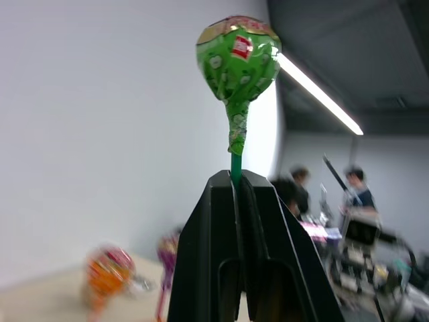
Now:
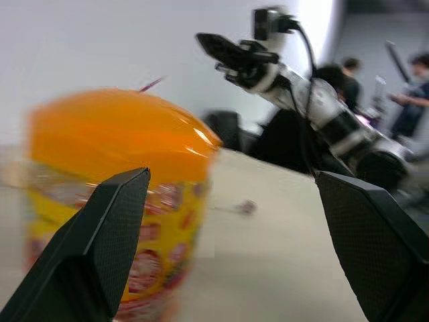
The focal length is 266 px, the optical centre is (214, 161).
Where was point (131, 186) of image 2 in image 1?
on the gripper
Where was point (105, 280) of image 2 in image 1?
on the gripper
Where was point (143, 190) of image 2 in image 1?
on the gripper
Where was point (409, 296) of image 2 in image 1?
on the gripper
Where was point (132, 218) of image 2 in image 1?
on the gripper
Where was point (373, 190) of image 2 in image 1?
on the gripper
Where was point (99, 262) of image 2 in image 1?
on the gripper
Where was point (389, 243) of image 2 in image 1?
on the gripper
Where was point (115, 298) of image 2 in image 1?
on the gripper
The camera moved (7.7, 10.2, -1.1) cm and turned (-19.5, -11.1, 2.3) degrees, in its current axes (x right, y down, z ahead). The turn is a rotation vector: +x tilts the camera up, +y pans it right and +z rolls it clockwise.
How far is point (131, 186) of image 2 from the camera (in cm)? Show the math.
In image 1: it moves with the camera, so can't triangulate
Depth by eye ~ 8.2 cm
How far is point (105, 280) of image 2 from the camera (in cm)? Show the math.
In image 1: it moves with the camera, so can't triangulate
Depth by eye ~ 6.4 cm
